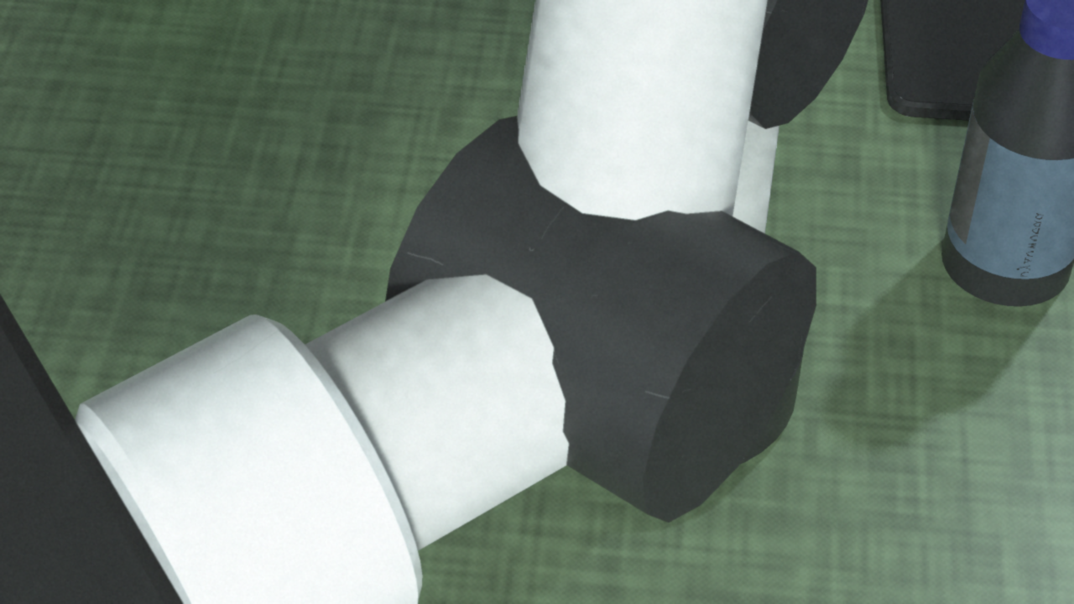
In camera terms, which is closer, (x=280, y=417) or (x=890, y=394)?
(x=280, y=417)

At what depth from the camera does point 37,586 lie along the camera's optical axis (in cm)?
44.8

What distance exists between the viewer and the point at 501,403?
47.3 cm

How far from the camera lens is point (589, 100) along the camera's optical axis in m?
0.485

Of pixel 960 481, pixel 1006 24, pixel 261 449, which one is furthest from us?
pixel 1006 24

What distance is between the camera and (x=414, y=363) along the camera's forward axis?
1.543ft

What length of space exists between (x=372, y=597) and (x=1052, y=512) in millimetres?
370

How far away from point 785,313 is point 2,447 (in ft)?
0.575

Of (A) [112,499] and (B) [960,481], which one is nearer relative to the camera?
(A) [112,499]

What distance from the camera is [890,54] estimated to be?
3.031 ft

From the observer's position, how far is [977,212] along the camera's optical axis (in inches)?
31.92

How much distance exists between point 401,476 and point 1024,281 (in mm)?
417

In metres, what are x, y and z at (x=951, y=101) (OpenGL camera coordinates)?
(0.171, 0.082, -0.903)

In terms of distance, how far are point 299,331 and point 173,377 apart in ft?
1.162

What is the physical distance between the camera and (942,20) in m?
0.941

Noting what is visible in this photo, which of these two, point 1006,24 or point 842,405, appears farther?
point 1006,24

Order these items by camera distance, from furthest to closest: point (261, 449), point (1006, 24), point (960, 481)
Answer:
point (1006, 24)
point (960, 481)
point (261, 449)

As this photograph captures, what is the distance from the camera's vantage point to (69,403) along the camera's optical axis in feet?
2.584

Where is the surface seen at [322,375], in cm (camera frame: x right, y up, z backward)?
(-4.5, -1.5, -45.7)

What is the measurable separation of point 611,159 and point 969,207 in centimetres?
36.1

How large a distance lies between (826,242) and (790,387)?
10.7 centimetres

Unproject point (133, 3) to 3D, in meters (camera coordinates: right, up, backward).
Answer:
(-0.175, 0.129, -0.949)

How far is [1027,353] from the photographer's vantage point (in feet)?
2.676
